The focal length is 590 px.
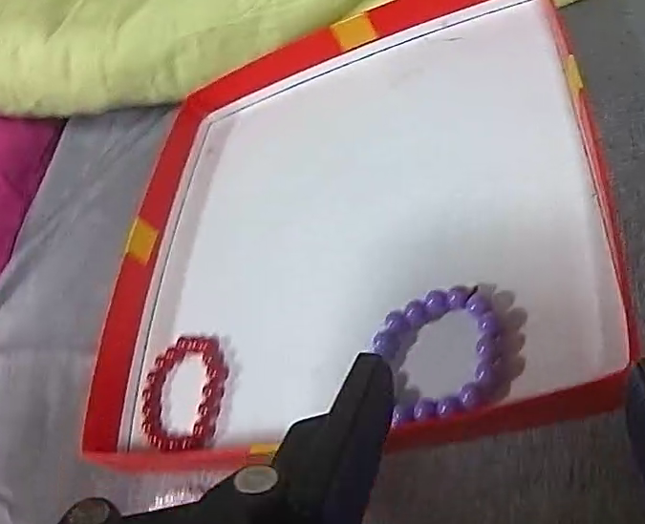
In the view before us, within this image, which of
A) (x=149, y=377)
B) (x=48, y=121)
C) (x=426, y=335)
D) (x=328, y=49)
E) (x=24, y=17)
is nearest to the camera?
(x=426, y=335)

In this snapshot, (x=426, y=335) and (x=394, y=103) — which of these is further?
(x=394, y=103)

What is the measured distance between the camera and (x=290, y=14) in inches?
14.91

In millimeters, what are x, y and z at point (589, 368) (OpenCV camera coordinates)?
(88, 38, 182)

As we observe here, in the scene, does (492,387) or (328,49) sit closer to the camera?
(492,387)

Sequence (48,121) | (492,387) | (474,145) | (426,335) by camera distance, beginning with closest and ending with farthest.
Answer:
1. (492,387)
2. (426,335)
3. (474,145)
4. (48,121)

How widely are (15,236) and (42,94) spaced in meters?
0.163

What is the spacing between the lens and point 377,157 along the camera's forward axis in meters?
0.302

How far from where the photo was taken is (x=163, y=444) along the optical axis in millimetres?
277

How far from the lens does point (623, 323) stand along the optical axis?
7.18 inches

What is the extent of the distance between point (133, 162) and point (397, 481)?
363 millimetres

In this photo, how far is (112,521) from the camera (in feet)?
0.260

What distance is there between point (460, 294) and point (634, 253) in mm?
68

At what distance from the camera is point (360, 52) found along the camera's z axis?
0.366 m

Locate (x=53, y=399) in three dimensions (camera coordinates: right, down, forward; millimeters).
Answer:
(-191, 94, 367)

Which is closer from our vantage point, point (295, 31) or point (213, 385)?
point (213, 385)

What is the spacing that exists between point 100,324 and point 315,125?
0.194 meters

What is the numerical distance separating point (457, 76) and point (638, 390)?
0.247 m

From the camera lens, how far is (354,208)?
0.290 metres

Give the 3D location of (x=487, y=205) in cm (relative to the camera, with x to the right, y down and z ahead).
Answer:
(7.1, -2.4, 24.4)

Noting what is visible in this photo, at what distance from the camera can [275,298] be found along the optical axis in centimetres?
28.8

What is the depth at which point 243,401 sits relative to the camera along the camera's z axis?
0.265 m

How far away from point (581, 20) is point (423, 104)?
104 mm
